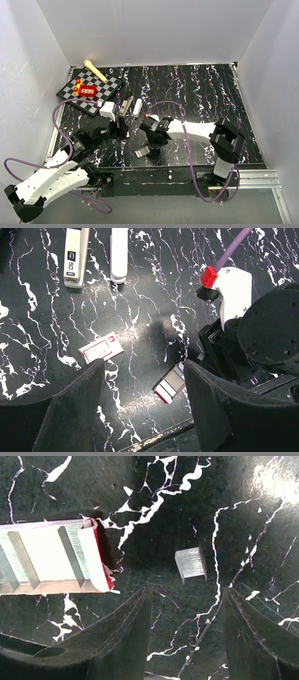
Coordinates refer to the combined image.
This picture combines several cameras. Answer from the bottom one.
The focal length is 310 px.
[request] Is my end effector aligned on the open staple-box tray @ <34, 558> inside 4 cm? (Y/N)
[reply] N
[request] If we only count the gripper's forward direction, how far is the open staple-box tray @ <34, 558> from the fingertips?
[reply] Something like 23 mm.
